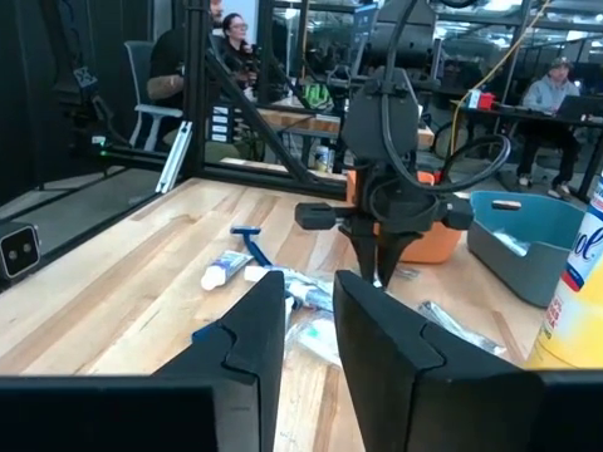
**Give the 3D distance separating the surface at (x=81, y=349) and the surface at (x=581, y=355).
a. 17.8 centimetres b. 157.9 centimetres c. 36.8 centimetres d. 76.3 centimetres**
c.

**Please verify whether the lens is less than 20 centimetres from the surface at (x=569, y=281).
a. Yes b. No**
b.

**Measure the straight-line distance from the surface at (x=176, y=182) to the surface at (x=229, y=436).
a. 74.2 centimetres b. 36.8 centimetres c. 149.4 centimetres**
a.

**So which is further, the surface at (x=81, y=349) or the surface at (x=229, y=436)?
a. the surface at (x=81, y=349) b. the surface at (x=229, y=436)**
a.

